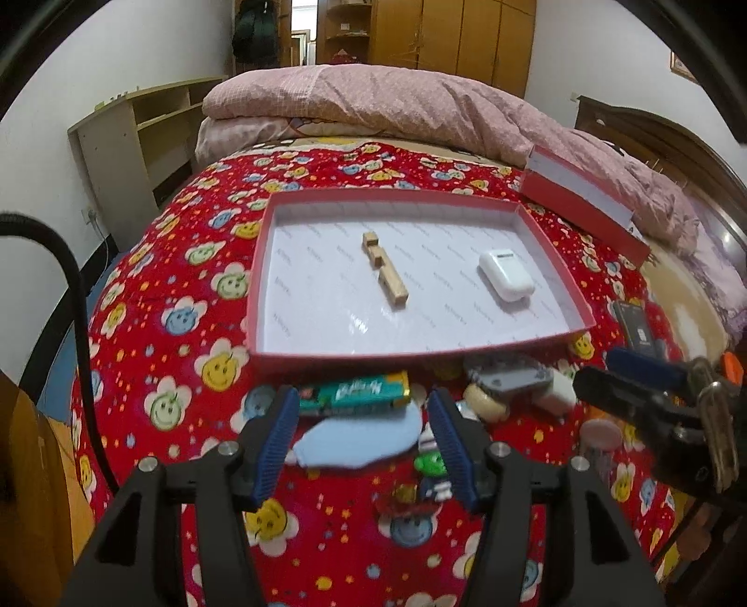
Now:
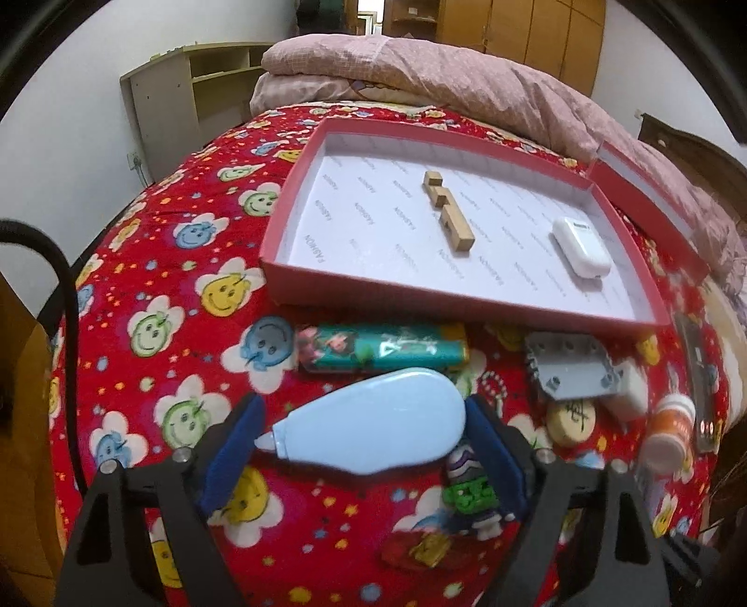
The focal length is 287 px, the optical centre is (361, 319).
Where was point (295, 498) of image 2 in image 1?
[305, 513]
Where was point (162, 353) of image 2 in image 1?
[181, 425]
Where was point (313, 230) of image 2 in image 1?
[278, 308]
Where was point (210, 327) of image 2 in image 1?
[215, 400]
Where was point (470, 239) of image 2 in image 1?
[404, 295]
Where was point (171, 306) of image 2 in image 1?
[177, 386]
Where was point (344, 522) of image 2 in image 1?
[343, 522]
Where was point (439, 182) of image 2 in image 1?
[375, 242]
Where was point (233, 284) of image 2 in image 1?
[224, 362]
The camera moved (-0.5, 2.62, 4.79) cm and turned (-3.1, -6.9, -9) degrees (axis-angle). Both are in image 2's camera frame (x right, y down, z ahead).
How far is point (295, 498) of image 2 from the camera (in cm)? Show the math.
In image 1: (305, 513)
Lens distortion: too large to triangulate
Estimated depth: about 10.0 cm
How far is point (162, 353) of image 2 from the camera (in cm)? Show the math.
In image 1: (181, 425)
Lens distortion: too large to triangulate
Estimated depth: about 12.5 cm
